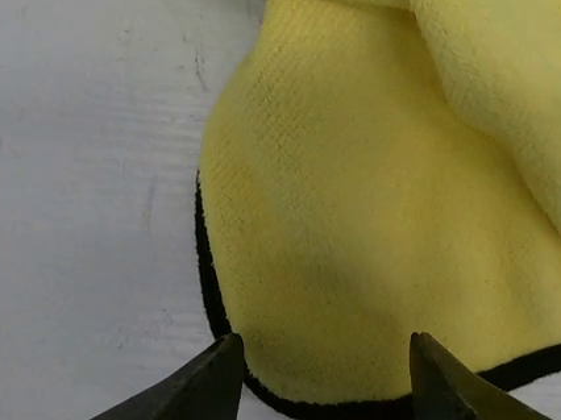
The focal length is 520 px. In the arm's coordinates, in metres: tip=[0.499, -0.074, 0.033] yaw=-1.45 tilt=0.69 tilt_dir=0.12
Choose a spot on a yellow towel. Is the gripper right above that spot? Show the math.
Yellow towel: pixel (486, 142)
Spot straight below the gripper: (329, 329)
Offset right in the image ≈ 0.044 m
Offset up in the image ≈ 0.056 m
Image right, in the arm's axes = (cos(yaw), sin(yaw)) = (cos(-1.45), sin(-1.45)) = (0.121, -0.993)
Image up, in the arm's axes = (-sin(yaw), cos(yaw)) = (0.993, 0.121)
Move = offset right · image right + offset up · image up = 0.044 · (0.121, -0.993) + 0.056 · (0.993, 0.121) = (0.061, -0.037) m
Target = tip + move = (0.499, -0.074) + (0.061, -0.037) = (0.560, -0.111) m
Distance to move = √(0.061² + (-0.037)²) = 0.071 m
Lined up (within 0.02 m)? 0.071 ≥ 0.02, so no
